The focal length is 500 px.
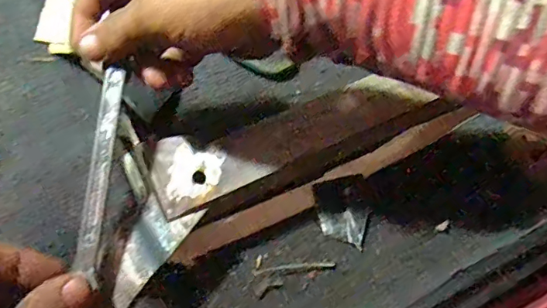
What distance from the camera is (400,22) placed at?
230 mm

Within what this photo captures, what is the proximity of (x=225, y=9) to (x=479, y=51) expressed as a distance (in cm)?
11.8

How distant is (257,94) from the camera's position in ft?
1.38

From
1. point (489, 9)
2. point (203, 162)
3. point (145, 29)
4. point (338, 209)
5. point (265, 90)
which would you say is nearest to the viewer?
point (489, 9)

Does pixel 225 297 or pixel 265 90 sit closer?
pixel 225 297

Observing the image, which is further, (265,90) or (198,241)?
(265,90)

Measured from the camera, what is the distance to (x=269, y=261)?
35.1 centimetres

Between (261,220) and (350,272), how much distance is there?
72 mm

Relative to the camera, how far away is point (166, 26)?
0.25 metres

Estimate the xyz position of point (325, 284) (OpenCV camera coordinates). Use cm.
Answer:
(3.5, 8.8, 34.3)

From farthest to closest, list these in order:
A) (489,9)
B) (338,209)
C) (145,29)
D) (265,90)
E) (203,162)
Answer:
(265,90) → (338,209) → (203,162) → (145,29) → (489,9)

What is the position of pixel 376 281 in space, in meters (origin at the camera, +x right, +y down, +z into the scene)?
(0.068, 0.085, 0.340)

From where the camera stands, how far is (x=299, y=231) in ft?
1.19

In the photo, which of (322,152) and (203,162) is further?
(322,152)

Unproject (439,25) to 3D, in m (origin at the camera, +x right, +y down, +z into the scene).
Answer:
(0.074, -0.057, 0.226)

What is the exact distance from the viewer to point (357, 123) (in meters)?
0.39

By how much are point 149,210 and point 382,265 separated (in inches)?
6.30

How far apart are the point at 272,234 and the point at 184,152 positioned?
0.09 m

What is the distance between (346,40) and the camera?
0.804ft

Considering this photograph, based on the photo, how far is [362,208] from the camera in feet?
1.21

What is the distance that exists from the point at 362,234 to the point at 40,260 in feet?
0.69

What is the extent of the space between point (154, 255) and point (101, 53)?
0.12 metres

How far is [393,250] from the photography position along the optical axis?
35.2 centimetres
